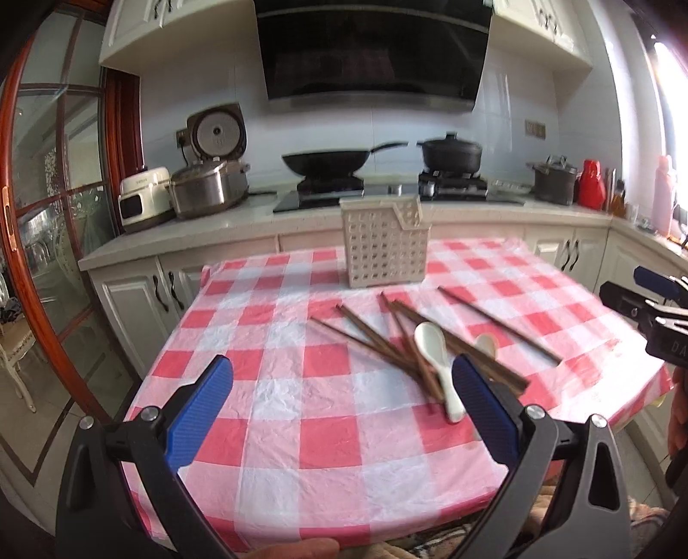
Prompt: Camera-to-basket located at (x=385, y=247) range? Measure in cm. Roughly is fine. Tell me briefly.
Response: 44 cm or so.

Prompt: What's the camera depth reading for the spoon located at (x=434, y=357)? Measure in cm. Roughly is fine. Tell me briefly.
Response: Roughly 29 cm from the viewpoint.

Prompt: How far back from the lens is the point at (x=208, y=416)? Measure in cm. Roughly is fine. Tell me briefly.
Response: I'd say 8 cm.

